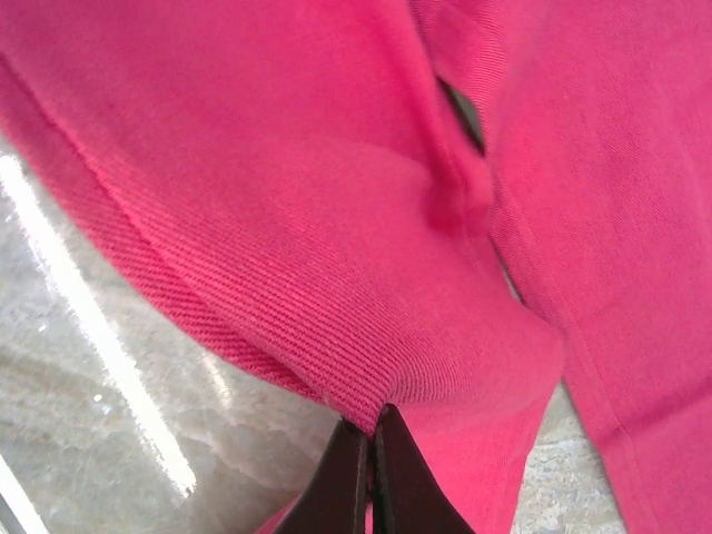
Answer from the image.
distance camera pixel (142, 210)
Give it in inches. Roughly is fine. 5in
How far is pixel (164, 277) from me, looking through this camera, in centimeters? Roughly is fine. 11cm
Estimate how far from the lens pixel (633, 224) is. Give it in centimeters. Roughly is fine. 28cm
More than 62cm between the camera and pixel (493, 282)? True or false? false
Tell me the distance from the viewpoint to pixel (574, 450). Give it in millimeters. 286mm
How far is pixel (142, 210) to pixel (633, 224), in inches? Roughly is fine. 11in
